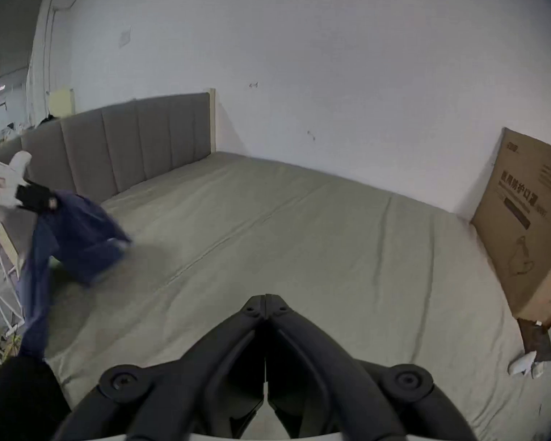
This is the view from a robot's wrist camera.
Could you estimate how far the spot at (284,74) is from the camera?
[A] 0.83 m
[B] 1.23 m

[A] 0.83 m

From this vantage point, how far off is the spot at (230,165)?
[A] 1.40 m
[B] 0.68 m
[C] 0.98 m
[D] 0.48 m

[C] 0.98 m

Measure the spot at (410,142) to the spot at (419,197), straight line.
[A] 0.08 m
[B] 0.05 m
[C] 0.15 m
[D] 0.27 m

[D] 0.27 m

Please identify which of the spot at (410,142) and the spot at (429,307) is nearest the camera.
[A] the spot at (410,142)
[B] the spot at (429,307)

[B] the spot at (429,307)

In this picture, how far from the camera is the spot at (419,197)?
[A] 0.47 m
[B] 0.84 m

[B] 0.84 m

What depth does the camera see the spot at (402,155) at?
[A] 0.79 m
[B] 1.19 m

[A] 0.79 m

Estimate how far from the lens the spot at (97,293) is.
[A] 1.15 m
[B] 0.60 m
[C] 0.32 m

[C] 0.32 m

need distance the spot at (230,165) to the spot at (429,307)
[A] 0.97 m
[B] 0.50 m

[A] 0.97 m

